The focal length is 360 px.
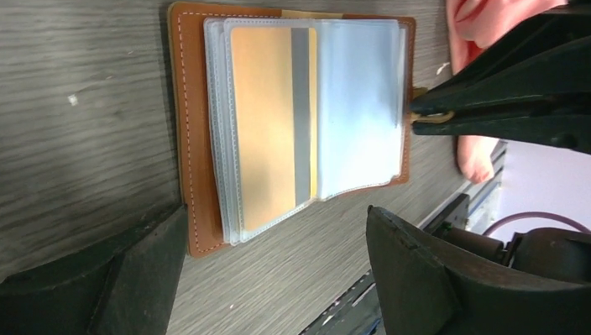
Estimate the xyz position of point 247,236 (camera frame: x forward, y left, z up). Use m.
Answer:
(0.163, 0.022, -0.031)

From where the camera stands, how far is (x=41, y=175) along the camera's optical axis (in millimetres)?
107

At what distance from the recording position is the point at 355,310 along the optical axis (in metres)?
0.300

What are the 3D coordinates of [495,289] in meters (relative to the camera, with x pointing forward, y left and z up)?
(0.064, -0.035, -0.021)

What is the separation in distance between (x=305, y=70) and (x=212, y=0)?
0.166 feet

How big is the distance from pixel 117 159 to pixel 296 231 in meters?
0.118

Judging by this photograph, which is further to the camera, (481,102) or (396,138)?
(396,138)

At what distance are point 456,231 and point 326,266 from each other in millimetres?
207

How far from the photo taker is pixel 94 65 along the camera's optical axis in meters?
0.113

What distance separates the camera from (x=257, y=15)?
15.3cm

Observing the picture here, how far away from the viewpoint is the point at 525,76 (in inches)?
6.26

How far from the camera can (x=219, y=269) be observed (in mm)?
173

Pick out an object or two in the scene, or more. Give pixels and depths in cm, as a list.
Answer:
- gold card [265,127]: 15.7 cm

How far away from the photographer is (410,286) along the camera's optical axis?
0.101 metres

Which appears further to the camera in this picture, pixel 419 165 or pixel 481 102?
pixel 419 165

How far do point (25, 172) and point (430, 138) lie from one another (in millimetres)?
321

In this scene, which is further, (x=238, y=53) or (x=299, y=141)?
(x=299, y=141)

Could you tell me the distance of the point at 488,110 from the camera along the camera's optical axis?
181 millimetres
